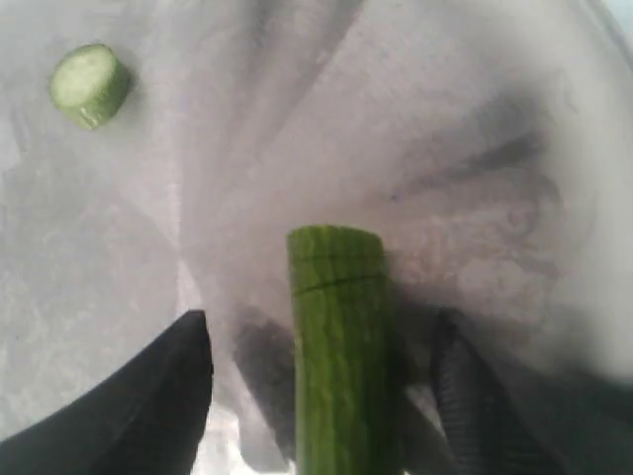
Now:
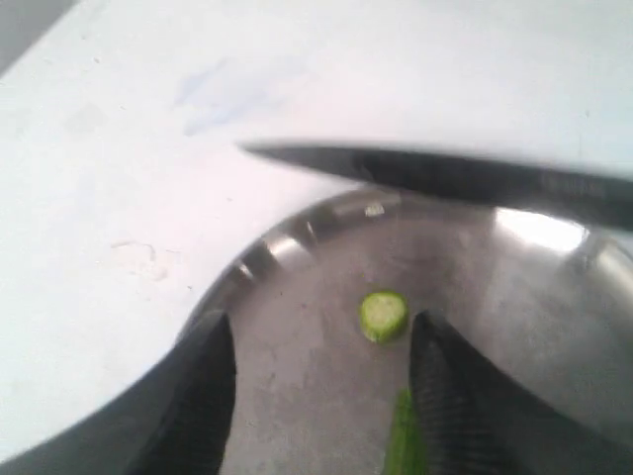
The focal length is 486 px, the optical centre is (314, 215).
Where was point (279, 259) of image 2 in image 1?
out of view
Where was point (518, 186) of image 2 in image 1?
out of view
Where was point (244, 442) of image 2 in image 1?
out of view
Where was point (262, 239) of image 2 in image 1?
out of view
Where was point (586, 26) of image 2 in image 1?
out of view
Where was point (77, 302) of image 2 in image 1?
out of view
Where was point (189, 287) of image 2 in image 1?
out of view
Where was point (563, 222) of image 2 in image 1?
out of view
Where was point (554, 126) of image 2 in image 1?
out of view
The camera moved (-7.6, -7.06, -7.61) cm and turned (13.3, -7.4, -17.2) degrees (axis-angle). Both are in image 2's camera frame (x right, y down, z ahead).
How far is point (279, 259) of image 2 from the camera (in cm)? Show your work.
Same point in image 1: out of view, so can't triangulate
Depth ≈ 27.8 cm
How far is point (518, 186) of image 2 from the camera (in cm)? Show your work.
Same point in image 1: out of view, so can't triangulate
Depth ≈ 26.8 cm
